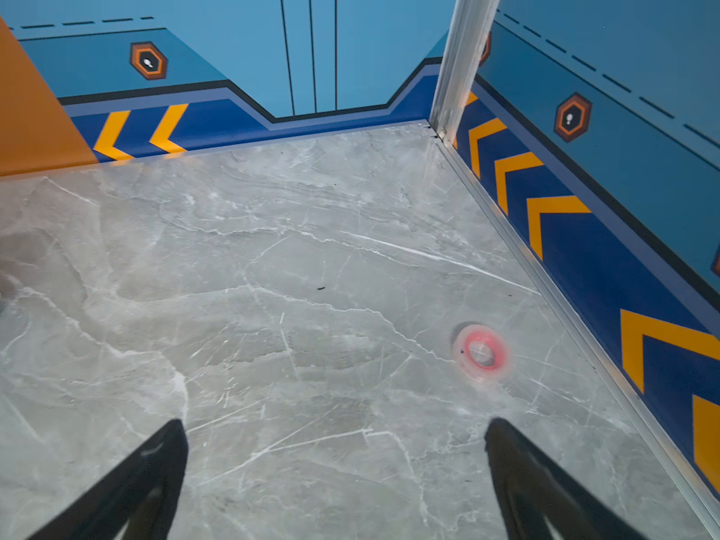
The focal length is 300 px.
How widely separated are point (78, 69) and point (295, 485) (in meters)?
0.530

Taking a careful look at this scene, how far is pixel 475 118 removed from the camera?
50.2cm

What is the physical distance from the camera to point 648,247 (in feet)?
1.005

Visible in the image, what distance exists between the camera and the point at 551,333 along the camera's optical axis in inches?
12.52

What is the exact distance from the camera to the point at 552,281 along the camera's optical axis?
0.414 meters

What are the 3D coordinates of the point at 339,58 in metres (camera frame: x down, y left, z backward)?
(-0.303, 0.033, -0.454)

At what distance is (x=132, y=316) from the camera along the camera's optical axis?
0.973ft

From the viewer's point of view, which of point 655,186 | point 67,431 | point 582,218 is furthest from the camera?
point 582,218

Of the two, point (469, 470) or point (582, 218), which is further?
point (582, 218)

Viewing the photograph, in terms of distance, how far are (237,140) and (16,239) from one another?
31.6 cm

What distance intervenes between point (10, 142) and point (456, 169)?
65.8cm

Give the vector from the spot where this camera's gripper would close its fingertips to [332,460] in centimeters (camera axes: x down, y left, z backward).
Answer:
(9.3, 1.4, -14.8)

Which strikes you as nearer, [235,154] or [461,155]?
[235,154]

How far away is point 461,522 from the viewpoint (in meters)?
0.229

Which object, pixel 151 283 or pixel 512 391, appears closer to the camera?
pixel 512 391

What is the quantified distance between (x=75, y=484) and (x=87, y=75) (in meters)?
0.451

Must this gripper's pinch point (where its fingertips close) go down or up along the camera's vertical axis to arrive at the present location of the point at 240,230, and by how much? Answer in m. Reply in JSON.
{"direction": "up", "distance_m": 0.095}

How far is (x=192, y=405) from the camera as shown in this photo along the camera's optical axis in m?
0.256

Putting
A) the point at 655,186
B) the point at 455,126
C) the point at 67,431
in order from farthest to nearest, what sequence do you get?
the point at 455,126 > the point at 655,186 > the point at 67,431

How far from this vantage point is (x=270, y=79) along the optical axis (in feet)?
1.461

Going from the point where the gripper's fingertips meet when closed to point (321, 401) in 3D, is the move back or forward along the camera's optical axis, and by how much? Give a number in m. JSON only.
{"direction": "forward", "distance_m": 0.171}

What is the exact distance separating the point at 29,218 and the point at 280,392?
40.3cm

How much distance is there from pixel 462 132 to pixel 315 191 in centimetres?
29.9

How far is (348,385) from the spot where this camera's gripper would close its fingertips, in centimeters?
18.7

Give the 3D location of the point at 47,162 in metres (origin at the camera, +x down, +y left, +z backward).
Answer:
(-0.158, 0.490, -0.432)

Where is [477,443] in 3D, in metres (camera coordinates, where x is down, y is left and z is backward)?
(0.132, -0.094, -0.258)

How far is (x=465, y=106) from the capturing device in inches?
20.52
